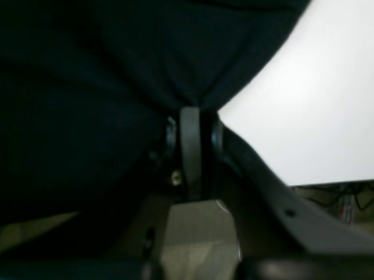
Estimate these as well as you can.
Query: The surface at (x=305, y=12) and the surface at (x=258, y=63): distance, in cm?
Result: Close to 3.9 centimetres.
Query: Estimate the distance from the camera to the surface at (x=242, y=82). Answer in cm.
Result: That's 10.6 centimetres.
Query: So how far away from us is the surface at (x=363, y=176) in this picture, in cm?
Result: The surface at (x=363, y=176) sits about 12.2 centimetres away.
Query: Tell me how far into the scene the surface at (x=320, y=66) sits, measured from the camera. Answer in cm.
Result: 11.1 centimetres, roughly.
Query: Please tell me the depth of the surface at (x=258, y=63) as seen from the camera. Answer in cm.
Result: The depth is 10.5 centimetres.
Query: quick q: the surface at (x=305, y=12) under 25 centimetres from the cam? True or false?
Result: true
Query: The surface at (x=320, y=14) is how far from the camera, in cm?
Result: About 10.7 centimetres from the camera.
Query: How far is the surface at (x=227, y=27) from where the picture was taken, in cm?
Result: About 11.1 centimetres.
